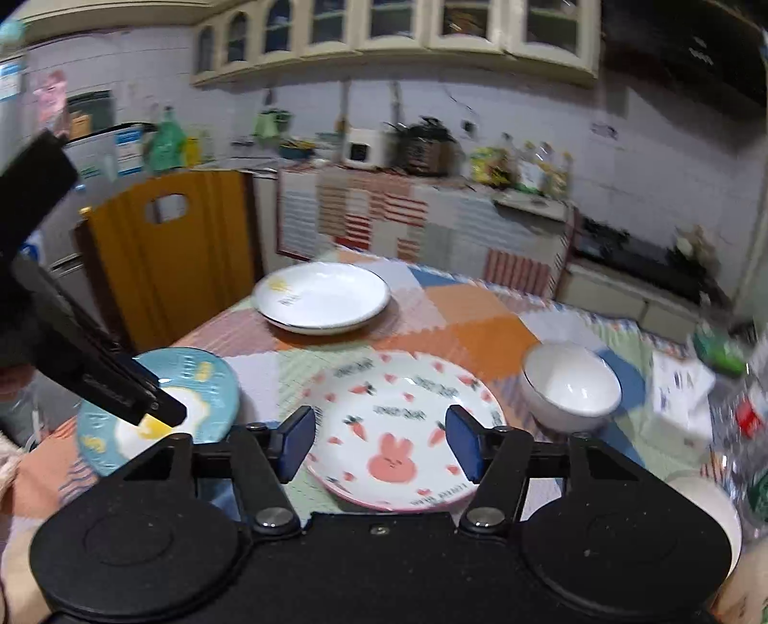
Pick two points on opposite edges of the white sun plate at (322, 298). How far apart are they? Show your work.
True size ≈ 20.8 cm
Edge pixels: (251, 299), (390, 299)
Apparent size = 390 - 251 = 139 px
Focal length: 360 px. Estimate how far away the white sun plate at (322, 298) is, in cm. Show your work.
Distance from the camera = focal length × true size / apparent size = 360 × 20.8 / 139 = 53.9 cm
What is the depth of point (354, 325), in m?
0.471
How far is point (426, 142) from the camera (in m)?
1.416
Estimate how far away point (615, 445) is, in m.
0.328
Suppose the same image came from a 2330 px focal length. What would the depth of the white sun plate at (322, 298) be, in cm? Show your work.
Distance from the camera = focal length × true size / apparent size = 2330 × 20.8 / 139 = 348.7 cm
